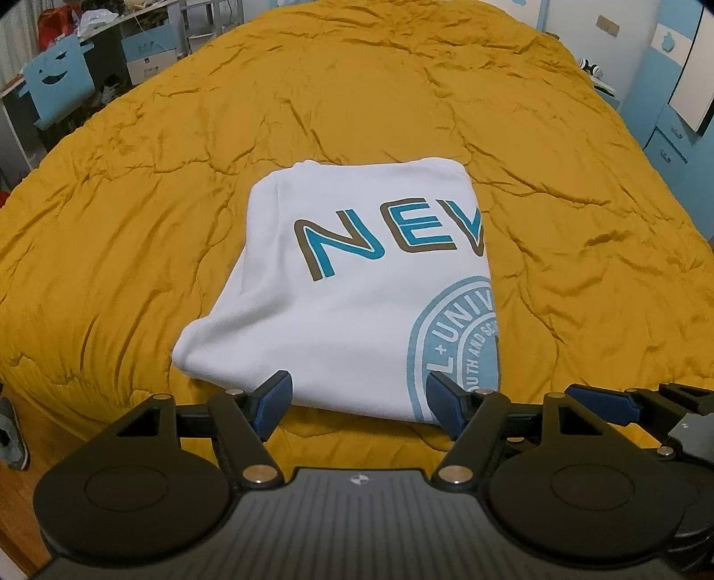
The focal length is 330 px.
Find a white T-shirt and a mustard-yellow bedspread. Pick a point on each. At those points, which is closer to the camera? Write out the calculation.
White T-shirt: at (357, 286), depth ≈ 27.1 cm
Mustard-yellow bedspread: at (179, 179), depth ≈ 39.8 cm
Depths: 27.1 < 39.8
Closer: white T-shirt
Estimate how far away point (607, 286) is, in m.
0.32
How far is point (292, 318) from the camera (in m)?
0.25
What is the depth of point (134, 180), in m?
0.39
